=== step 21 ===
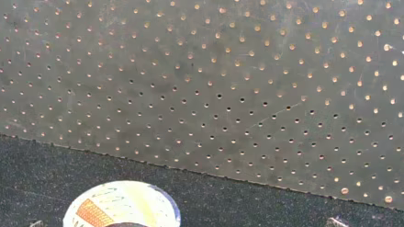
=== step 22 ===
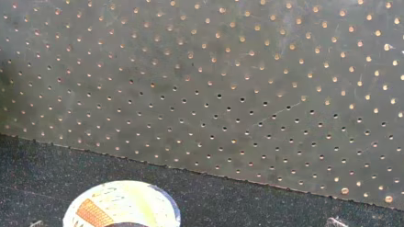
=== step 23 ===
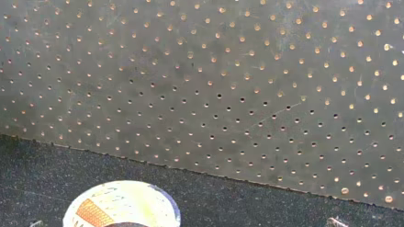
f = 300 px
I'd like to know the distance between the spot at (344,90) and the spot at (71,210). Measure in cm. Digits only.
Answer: 28.7
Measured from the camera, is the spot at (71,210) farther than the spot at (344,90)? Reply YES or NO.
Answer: NO
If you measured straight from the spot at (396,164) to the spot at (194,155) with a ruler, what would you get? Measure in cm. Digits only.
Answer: 22.8
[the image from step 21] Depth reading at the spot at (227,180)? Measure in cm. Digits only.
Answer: 37.0
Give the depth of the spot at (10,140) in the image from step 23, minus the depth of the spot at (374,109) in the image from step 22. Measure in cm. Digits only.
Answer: 5.5
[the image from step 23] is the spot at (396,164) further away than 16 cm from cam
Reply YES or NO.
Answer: YES
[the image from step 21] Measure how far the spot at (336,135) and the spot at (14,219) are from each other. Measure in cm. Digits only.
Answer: 34.4
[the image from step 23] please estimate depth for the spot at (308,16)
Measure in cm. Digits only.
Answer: 30.3
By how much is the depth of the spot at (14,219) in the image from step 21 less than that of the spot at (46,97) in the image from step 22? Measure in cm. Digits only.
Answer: 9.7
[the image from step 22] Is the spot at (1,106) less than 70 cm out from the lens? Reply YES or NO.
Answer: YES
